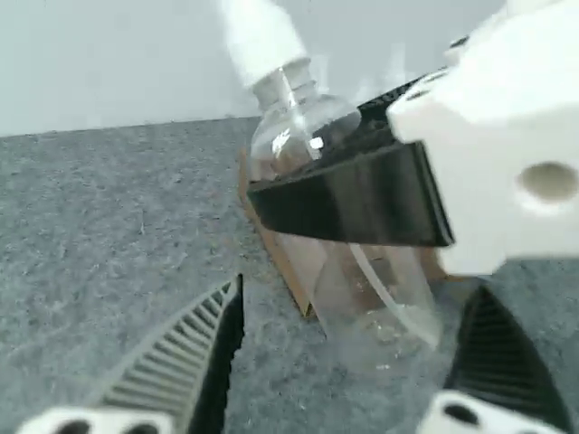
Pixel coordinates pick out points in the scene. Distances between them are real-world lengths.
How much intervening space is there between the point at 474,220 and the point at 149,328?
252 millimetres

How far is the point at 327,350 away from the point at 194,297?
4.03 inches

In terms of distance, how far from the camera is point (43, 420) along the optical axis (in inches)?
2.65

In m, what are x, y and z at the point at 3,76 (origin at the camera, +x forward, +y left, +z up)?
(0.388, 0.272, 0.136)

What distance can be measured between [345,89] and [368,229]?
1.713ft

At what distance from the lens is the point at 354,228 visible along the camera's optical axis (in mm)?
88

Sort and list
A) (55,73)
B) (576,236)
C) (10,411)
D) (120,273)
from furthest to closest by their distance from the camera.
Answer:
1. (55,73)
2. (120,273)
3. (10,411)
4. (576,236)

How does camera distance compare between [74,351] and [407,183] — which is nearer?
[407,183]

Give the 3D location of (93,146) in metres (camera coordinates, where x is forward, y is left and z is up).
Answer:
(0.428, 0.203, 0.075)

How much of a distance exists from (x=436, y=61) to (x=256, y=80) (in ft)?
1.883

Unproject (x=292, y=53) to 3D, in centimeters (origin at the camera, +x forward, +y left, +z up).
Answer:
(11.9, -0.1, 4.8)

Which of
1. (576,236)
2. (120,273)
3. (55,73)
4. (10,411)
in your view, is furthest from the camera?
(55,73)

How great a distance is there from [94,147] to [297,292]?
0.274 meters

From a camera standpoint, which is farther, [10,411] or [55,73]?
[55,73]

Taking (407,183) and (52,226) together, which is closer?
(407,183)

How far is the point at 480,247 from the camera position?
73 millimetres

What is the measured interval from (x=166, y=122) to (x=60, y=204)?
0.174m

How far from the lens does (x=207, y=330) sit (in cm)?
9.9

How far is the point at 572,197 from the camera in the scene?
0.062 meters

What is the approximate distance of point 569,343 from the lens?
1.040 feet

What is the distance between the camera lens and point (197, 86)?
477mm

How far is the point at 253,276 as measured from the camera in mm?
324

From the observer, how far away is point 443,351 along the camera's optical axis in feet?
0.970
